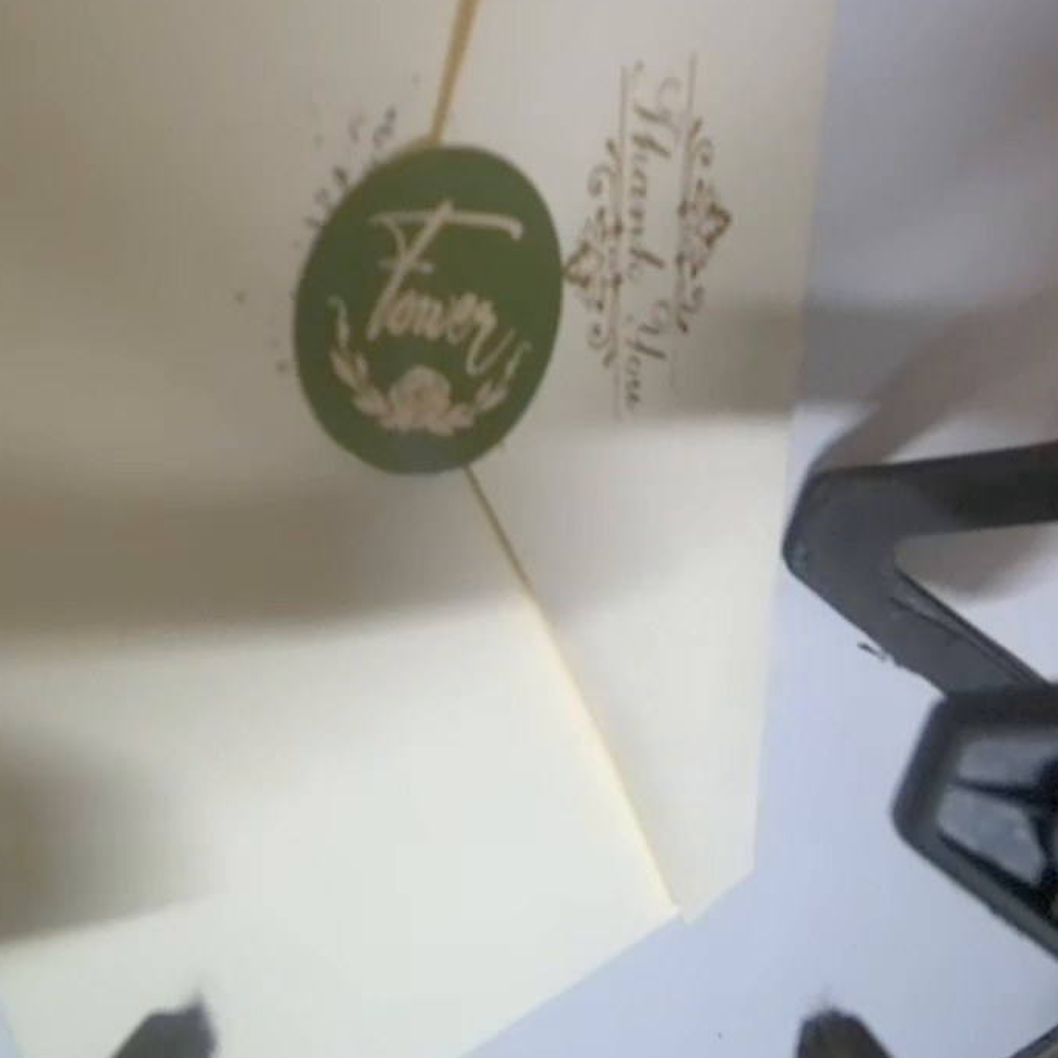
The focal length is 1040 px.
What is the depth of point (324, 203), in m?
0.092
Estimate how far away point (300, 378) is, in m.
0.098
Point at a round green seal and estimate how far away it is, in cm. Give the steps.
Pixel: (423, 310)
Opposite edges: (389, 472), (463, 146)
Size in pixels = sqrt((463 - 389)^2 + (472 - 146)^2) = 334 px
Physical size: about 3.1 cm
Depth = focal length * physical size / size in pixels = 1040 * 3.1 / 334 = 9.7 cm
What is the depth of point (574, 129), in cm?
10.3
